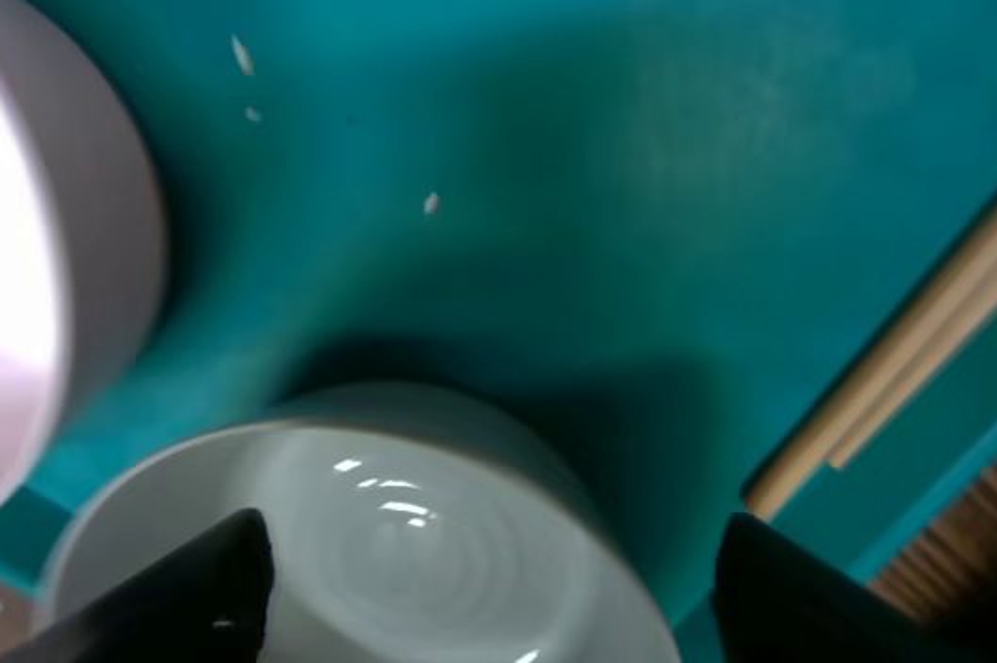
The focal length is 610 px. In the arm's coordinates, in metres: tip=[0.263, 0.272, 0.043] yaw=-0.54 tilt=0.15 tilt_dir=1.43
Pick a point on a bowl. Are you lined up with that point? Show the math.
Bowl: at (424, 532)
Going straight down, the gripper lands at: (502, 443)
Offset right in the image ≈ -0.020 m
Offset up in the image ≈ -0.031 m
Image right, in the arm's axes = (cos(yaw), sin(yaw)) = (cos(-0.54), sin(-0.54)) = (0.858, -0.514)
Image up, in the arm's axes = (-sin(yaw), cos(yaw)) = (0.514, 0.858)
Move = offset right · image right + offset up · image up = -0.020 · (0.858, -0.514) + (-0.031) · (0.514, 0.858) = (-0.033, -0.016) m
Target = tip + move = (0.263, 0.272) + (-0.033, -0.016) = (0.230, 0.256) m
Length of the move = √((-0.033)² + (-0.016)²) = 0.037 m
Lined up (within 0.02 m)? 0.037 ≥ 0.02, so no
